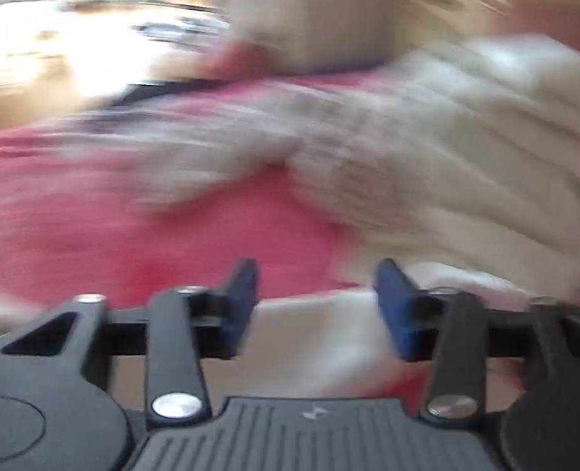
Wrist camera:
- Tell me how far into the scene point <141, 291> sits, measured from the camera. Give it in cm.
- About 43.3 cm.
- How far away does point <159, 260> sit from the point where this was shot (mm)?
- About 461 mm.
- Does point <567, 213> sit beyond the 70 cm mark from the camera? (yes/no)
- No.
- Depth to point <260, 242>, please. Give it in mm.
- About 469 mm.
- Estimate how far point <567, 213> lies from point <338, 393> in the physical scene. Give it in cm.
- About 22.8 cm.
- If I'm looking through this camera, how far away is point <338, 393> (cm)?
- About 28.9 cm.
